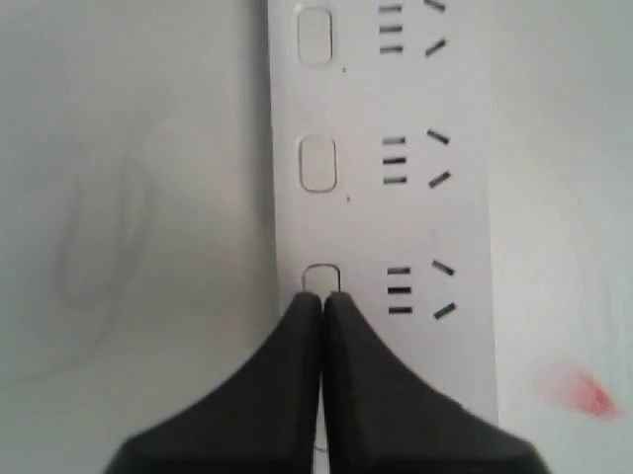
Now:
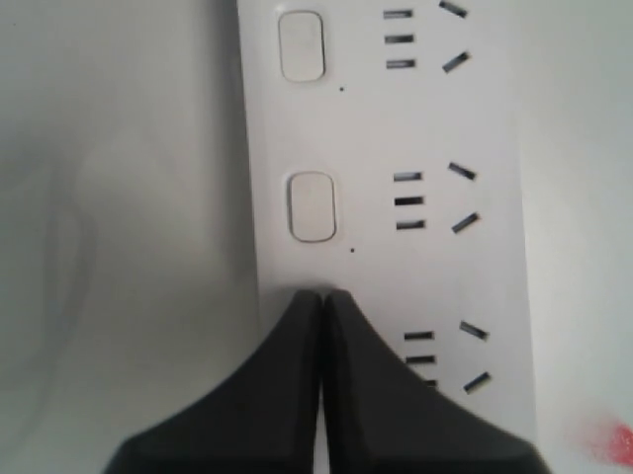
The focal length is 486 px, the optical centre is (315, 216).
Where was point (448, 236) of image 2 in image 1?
[425, 190]
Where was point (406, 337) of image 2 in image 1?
[388, 272]
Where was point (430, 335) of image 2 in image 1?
[408, 270]
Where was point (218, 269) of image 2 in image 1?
[250, 221]
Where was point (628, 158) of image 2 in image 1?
[589, 142]
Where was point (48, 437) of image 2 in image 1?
[117, 344]
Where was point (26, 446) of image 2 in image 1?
[99, 350]
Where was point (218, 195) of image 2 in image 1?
[253, 163]
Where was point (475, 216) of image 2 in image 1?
[447, 174]
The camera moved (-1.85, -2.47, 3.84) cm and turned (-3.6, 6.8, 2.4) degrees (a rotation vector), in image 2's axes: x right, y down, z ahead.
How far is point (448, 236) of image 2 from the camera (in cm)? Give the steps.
Same point in image 1: (425, 190)
Lens distortion: small
With the camera's turn undone = (425, 190) rotated by (3.6, -6.8, -2.4) degrees = (364, 157)
Disparity in x = 364 − 448 = -84 px
Pixels from centre = 364 − 315 = 49 px
Depth = (focal length × move right − pixels from centre × move ahead) / disparity = (486 × (-1.85) − 49 × 3.84) / (-84) = (-899.1 − 188.16) / (-84) = -1087.26 / (-84) = 12.9 cm
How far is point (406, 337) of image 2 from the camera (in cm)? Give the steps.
Same point in image 1: (388, 272)
Lens distortion: small
With the camera's turn undone = (388, 272) rotated by (3.6, -6.8, -2.4) degrees = (331, 239)
Disparity in y = 239 − 337 = -98 px
Pixels from centre = 239 − 216 = 23 px
Depth = (focal length × move down − pixels from centre × move ahead) / disparity = (486 × (-2.47) − 23 × 3.84) / (-98) = (-1200.42 − 88.32) / (-98) = -1288.74 / (-98) = 13.2 cm
